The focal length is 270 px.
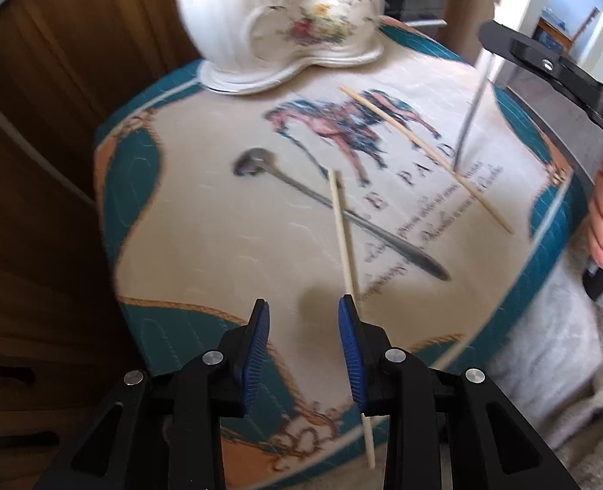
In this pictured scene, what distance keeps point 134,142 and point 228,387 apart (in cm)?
23.4

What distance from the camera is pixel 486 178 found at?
181 mm

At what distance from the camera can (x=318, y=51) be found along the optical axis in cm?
20.0

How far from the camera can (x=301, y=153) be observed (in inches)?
7.64

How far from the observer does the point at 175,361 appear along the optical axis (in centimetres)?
14.4

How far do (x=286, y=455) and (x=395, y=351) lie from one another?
10.9 centimetres

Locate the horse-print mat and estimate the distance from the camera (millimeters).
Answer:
[226,213], 179 millimeters

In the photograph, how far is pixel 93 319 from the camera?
0.285 m

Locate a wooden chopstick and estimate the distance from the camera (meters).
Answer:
[345,248], 0.168 meters

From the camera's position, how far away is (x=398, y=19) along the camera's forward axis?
1.596 feet

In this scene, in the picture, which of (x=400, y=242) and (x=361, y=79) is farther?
(x=361, y=79)

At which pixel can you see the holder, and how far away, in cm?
[279, 24], 14.9 cm

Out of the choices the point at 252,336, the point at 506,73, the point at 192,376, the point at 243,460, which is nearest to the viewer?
the point at 192,376

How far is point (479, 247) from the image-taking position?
6.38 inches

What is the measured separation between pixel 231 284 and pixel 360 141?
142 mm

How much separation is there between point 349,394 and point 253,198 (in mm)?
140

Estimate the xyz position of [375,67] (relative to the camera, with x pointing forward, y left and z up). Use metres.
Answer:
(0.230, -0.076, 0.185)

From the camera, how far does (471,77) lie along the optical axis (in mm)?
228

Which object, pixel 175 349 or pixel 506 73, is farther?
pixel 506 73

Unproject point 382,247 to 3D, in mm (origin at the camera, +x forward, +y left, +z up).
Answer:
(167, -52, -2)

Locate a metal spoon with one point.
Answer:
(371, 227)
